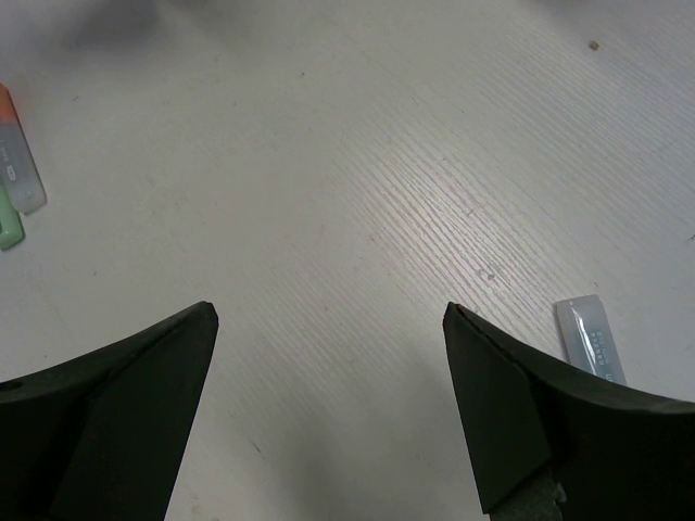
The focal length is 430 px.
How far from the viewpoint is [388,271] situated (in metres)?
0.264

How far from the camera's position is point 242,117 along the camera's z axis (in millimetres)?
301

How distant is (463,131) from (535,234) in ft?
0.258

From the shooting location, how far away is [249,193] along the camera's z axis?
291 millimetres

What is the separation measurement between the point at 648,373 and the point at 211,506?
0.876 feet

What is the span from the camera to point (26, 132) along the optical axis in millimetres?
338

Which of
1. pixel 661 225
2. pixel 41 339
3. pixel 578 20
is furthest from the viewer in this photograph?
pixel 41 339

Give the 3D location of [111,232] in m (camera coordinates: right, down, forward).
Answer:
(-0.173, -0.025, 0.308)

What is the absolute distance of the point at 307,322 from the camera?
0.882ft

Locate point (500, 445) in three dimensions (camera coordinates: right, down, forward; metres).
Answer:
(0.036, 0.042, 0.099)

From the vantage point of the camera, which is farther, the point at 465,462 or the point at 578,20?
the point at 578,20

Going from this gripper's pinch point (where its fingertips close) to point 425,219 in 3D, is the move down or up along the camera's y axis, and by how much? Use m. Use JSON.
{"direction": "up", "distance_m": 0.046}

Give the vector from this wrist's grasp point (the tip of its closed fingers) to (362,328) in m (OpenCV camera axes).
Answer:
(0.015, 0.021, 0.112)

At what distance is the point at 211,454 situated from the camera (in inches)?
10.57

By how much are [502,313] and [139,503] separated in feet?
0.673

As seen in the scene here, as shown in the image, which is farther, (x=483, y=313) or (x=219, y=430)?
(x=219, y=430)

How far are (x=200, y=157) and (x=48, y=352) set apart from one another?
0.179 m

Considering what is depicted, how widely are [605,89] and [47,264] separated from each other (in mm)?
400

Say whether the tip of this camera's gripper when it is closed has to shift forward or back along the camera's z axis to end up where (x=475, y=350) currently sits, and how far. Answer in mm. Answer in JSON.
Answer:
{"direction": "back", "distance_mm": 31}

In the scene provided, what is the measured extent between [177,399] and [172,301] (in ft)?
0.617

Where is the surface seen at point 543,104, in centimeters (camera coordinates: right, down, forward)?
(12.1, -10.0, 26.0)

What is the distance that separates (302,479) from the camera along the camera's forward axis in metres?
0.255

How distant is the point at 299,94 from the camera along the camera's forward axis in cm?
29.4

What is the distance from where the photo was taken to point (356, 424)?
253 millimetres

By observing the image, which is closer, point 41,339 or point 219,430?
point 219,430

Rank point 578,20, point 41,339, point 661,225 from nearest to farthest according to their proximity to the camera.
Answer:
point 661,225 → point 578,20 → point 41,339

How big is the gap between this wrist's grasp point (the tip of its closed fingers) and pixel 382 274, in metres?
0.119
